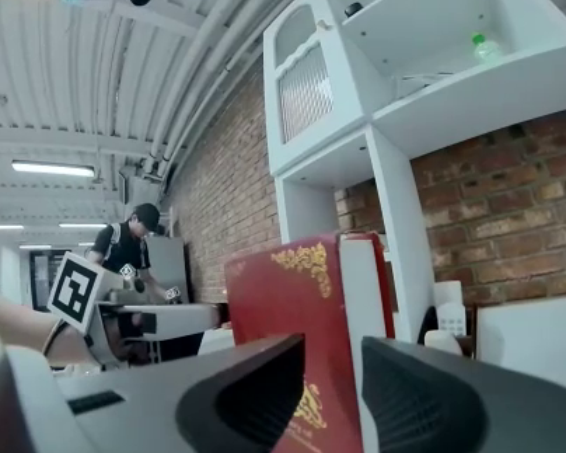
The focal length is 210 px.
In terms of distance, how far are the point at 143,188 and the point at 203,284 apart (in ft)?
8.119

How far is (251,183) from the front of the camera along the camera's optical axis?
1.307 m

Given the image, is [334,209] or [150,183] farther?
[150,183]

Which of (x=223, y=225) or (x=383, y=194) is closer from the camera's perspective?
(x=383, y=194)

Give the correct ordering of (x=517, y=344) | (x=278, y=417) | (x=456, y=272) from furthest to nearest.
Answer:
(x=456, y=272)
(x=517, y=344)
(x=278, y=417)

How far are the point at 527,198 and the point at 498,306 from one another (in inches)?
11.15

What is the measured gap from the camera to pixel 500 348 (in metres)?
0.255

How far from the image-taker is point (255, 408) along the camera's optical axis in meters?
0.066

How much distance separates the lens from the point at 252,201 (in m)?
1.289

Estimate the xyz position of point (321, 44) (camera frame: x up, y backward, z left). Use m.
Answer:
(0.461, -0.438, -0.073)

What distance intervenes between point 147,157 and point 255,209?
243.1 centimetres

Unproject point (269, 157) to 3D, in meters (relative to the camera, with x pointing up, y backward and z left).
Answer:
(0.188, -0.579, 0.040)

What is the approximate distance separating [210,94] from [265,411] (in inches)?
83.89

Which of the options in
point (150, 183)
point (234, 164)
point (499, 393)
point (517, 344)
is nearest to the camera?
point (499, 393)

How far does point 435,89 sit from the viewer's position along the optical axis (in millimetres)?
256

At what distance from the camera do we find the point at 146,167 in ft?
9.230

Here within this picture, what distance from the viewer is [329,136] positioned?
0.410m

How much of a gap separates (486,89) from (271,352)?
47.4cm

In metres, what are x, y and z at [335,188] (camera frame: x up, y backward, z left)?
(0.122, -0.653, -0.163)

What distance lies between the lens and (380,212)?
0.640 m

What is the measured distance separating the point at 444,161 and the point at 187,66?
71.79 inches

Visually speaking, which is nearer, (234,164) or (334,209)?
(334,209)

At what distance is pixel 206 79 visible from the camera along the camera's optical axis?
1.530m
